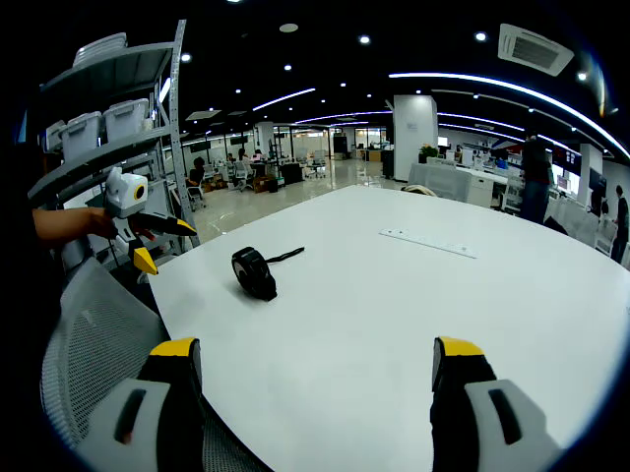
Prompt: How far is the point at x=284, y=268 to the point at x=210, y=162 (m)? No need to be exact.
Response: 6.30 m

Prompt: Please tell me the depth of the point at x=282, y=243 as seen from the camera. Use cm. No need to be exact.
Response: 58 cm

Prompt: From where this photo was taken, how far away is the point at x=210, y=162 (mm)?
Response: 5300 mm

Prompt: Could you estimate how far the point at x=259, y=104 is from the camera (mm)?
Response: 4764 mm

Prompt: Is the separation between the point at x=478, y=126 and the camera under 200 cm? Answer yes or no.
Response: no

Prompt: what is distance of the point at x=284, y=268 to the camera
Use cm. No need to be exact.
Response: 46 cm

